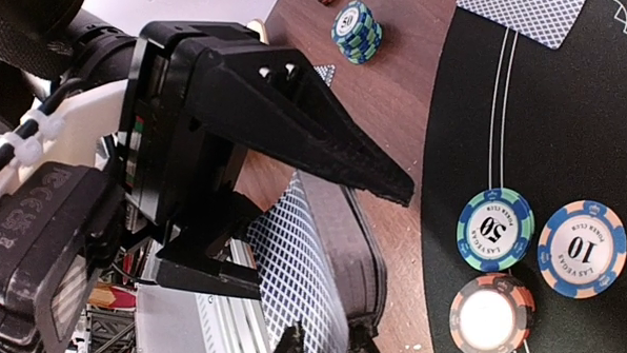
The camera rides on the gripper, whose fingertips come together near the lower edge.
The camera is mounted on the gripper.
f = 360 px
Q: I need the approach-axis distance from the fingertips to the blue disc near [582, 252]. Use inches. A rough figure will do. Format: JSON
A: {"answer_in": 1}
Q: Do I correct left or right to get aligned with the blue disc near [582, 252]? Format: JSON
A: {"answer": "right"}
